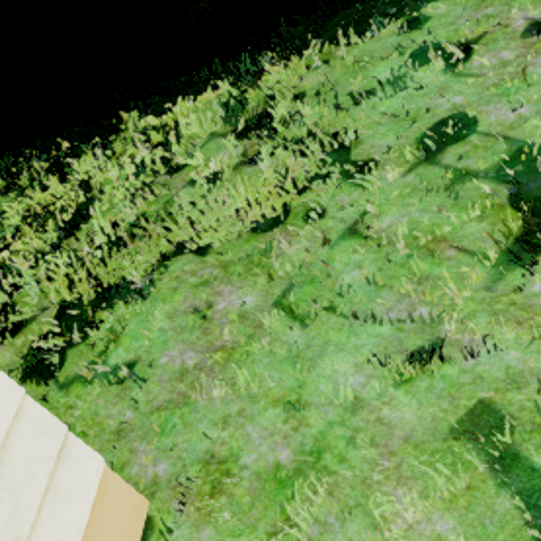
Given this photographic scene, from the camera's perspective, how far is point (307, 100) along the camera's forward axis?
4480 mm

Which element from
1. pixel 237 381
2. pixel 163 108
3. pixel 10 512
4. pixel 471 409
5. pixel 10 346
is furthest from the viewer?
pixel 163 108

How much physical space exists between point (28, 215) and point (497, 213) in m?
4.02

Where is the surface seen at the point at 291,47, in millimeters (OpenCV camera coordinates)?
(165, -1905, 5224)

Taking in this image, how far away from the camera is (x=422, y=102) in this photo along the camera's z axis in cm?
382

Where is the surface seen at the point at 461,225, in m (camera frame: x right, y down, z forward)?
(0.87, -0.22, 3.01)

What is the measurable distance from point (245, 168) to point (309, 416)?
80.9 inches

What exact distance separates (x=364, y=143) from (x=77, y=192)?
105 inches

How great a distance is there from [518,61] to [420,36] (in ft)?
2.96

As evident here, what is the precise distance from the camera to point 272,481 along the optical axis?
249cm

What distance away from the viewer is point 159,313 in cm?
354

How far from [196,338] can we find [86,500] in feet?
3.64

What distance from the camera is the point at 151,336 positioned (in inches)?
137

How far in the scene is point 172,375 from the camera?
10.5 feet

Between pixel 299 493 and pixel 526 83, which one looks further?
pixel 526 83

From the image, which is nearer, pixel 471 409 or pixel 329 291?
pixel 471 409

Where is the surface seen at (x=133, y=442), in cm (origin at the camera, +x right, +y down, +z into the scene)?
(-67, 81, 301)

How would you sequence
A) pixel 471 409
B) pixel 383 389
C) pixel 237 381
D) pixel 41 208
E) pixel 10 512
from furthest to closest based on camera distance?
pixel 41 208 > pixel 237 381 > pixel 383 389 > pixel 471 409 > pixel 10 512

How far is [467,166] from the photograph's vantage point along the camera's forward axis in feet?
10.7

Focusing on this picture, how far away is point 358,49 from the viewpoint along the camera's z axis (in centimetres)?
465

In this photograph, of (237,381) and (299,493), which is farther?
(237,381)

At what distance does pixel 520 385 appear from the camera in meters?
2.38

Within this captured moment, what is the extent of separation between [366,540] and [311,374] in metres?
0.74
